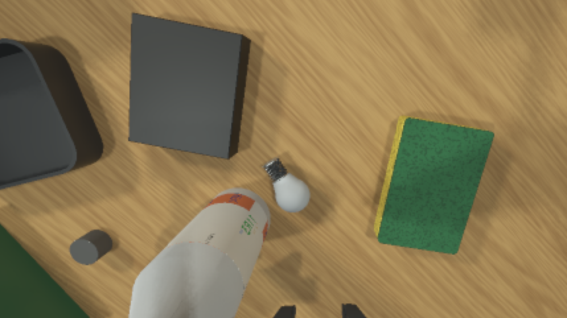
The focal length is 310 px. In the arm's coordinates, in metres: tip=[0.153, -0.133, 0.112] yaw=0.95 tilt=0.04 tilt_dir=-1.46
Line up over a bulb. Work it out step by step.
Bulb: at (287, 186)
Going straight down, the gripper lands at: (320, 218)
Gap right in the picture: about -0.026 m
Gap up in the picture: about 0.040 m
Picture right, in the arm's axes = (cos(yaw), sin(yaw)) = (cos(0.95), sin(0.95)) = (0.582, 0.813)
Picture up, in the arm's axes = (-sin(yaw), cos(yaw)) = (-0.813, 0.582)
Move = gap right * picture right + gap up * picture up = -0.026 * (0.582, 0.813) + 0.040 * (-0.813, 0.582) = (-0.048, 0.002) m
New position = tip + move = (0.153, -0.133) + (-0.048, 0.002) = (0.105, -0.131) m
Distance to move = sqrt((-0.048)^2 + 0.002^2) = 0.048 m
Lined up to begin with (within 0.02 m)? 0.048 >= 0.02, so no
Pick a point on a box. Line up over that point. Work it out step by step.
Box: at (187, 86)
Going straight down, the gripper lands at: (320, 218)
Gap right in the picture: about -0.100 m
Gap up in the picture: about 0.123 m
Picture right, in the arm's axes = (cos(yaw), sin(yaw)) = (cos(0.95), sin(0.95)) = (0.582, 0.813)
Picture up, in the arm's axes = (-sin(yaw), cos(yaw)) = (-0.813, 0.582)
Move = gap right * picture right + gap up * picture up = -0.100 * (0.582, 0.813) + 0.123 * (-0.813, 0.582) = (-0.158, -0.010) m
New position = tip + move = (0.153, -0.133) + (-0.158, -0.010) = (-0.005, -0.143) m
Distance to move = sqrt((-0.158)^2 + (-0.010)^2) = 0.158 m
Lined up to begin with (within 0.02 m)? 0.158 >= 0.02, so no
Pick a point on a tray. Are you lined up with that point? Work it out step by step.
Tray: at (31, 118)
Going straight down, the gripper lands at: (320, 218)
Gap right in the picture: about -0.252 m
Gap up in the picture: about 0.098 m
Picture right, in the arm's axes = (cos(yaw), sin(yaw)) = (cos(0.95), sin(0.95)) = (0.582, 0.813)
Picture up, in the arm's axes = (-sin(yaw), cos(yaw)) = (-0.813, 0.582)
Move = gap right * picture right + gap up * picture up = -0.252 * (0.582, 0.813) + 0.098 * (-0.813, 0.582) = (-0.226, -0.148) m
New position = tip + move = (0.153, -0.133) + (-0.226, -0.148) = (-0.073, -0.281) m
Distance to move = sqrt((-0.226)^2 + (-0.148)^2) = 0.270 m
Lined up (within 0.02 m)? 0.270 >= 0.02, so no
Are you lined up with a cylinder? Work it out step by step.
Cylinder: at (90, 247)
Going straight down, the gripper lands at: (320, 218)
Gap right in the picture: about -0.210 m
Gap up in the picture: about -0.019 m
Picture right, in the arm's axes = (cos(yaw), sin(yaw)) = (cos(0.95), sin(0.95)) = (0.582, 0.813)
Picture up, in the arm's axes = (-sin(yaw), cos(yaw)) = (-0.813, 0.582)
Move = gap right * picture right + gap up * picture up = -0.210 * (0.582, 0.813) + (-0.019) * (-0.813, 0.582) = (-0.107, -0.182) m
New position = tip + move = (0.153, -0.133) + (-0.107, -0.182) = (0.046, -0.315) m
Distance to move = sqrt((-0.107)^2 + (-0.182)^2) = 0.211 m
Lined up (within 0.02 m)? 0.211 >= 0.02, so no
